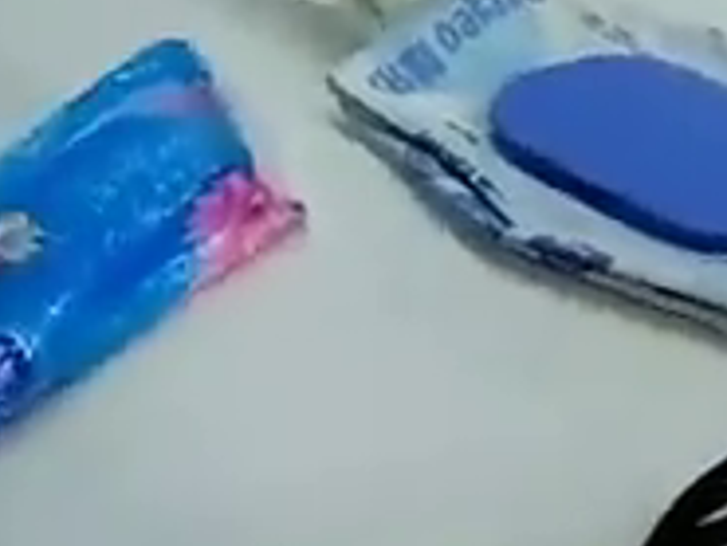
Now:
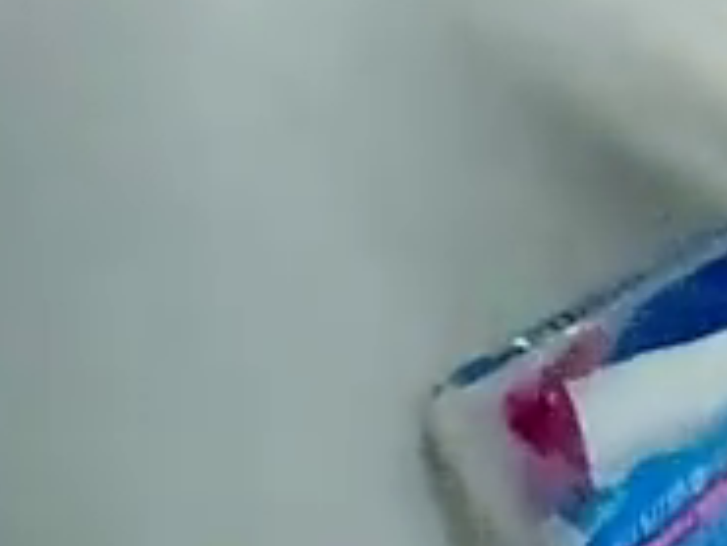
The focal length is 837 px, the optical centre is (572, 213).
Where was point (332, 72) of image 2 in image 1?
out of view
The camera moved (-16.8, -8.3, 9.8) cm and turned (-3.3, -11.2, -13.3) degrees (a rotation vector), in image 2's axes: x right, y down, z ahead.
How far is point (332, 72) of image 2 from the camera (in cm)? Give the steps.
Same point in image 1: out of view, so can't triangulate
Depth ≈ 27.1 cm
